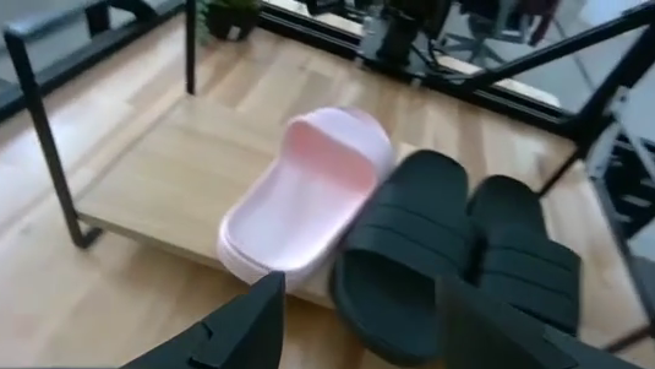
[request] In a frame centered on the textured black slide at 409,238 with image x pointing right, is the x coordinate of the pink slide at 287,221 positive or negative?
[reply] Negative.
[request] Suppose the textured black slide at 409,238 gets towed away from the pink slide at 287,221. Which side of the textured black slide at 409,238 is at the front, right or left?
[reply] Right.
